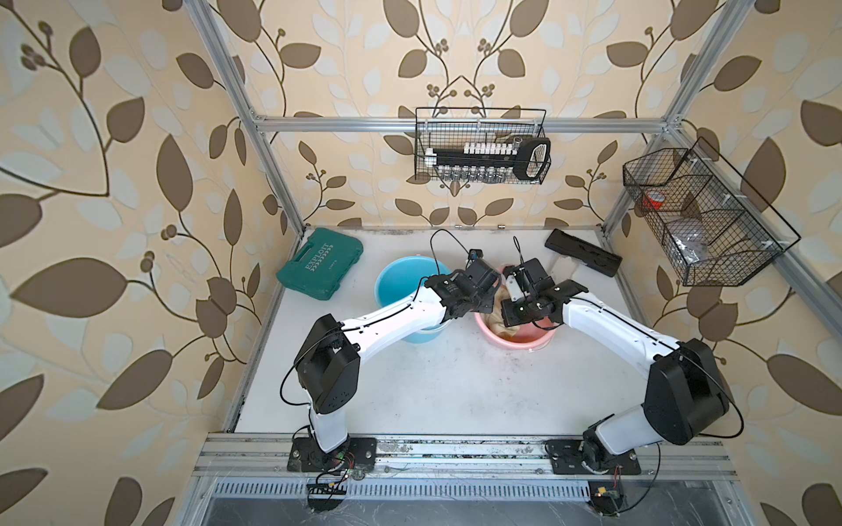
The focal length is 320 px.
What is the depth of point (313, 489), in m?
0.735
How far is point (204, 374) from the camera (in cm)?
77.0
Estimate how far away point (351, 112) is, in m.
0.920
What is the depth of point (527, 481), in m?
0.722
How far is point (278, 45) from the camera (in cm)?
80.0
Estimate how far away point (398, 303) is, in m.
0.543
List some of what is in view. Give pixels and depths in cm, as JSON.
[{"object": "clear plastic bag in basket", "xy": [693, 246], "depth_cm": 73.6}, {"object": "green tool case", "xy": [319, 266], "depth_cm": 104.4}, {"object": "aluminium base rail", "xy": [215, 455], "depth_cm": 76.7}, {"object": "black socket set holder", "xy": [525, 159], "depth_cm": 84.6}, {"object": "black plastic tray", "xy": [607, 263], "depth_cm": 109.3}, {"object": "red tape roll", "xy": [654, 201], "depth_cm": 82.3}]
